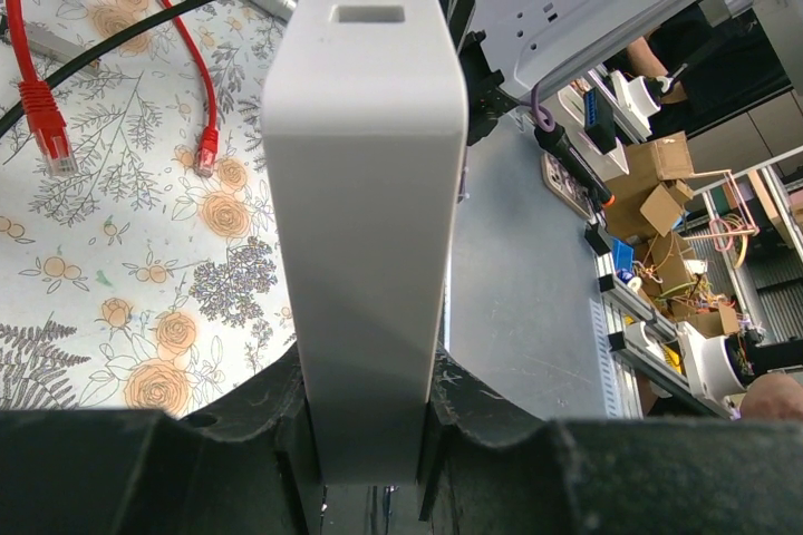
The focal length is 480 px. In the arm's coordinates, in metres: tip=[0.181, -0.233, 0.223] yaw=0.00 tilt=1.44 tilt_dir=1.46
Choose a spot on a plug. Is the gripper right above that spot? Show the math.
Plug: pixel (44, 116)
Spot straight below the gripper: (153, 437)
Gap right in the picture ≈ -0.116 m
Gap up in the picture ≈ 0.171 m
Picture right, in the arm's axes = (cos(yaw), sin(yaw)) = (cos(0.00), sin(0.00)) = (1.000, 0.000)
Picture up, in the arm's axes = (-sin(yaw), cos(yaw)) = (0.000, 1.000)
Move = gap right * picture right + gap up * picture up = -0.116 * (1.000, 0.000) + 0.171 * (0.000, 1.000) = (-0.116, 0.171) m
New position = tip + move = (0.181, -0.233) + (-0.116, 0.171) = (0.065, -0.062) m
Distance to move = sqrt((-0.116)^2 + 0.171^2) = 0.207 m
Lined up (within 0.02 m)? 0.207 >= 0.02, so no
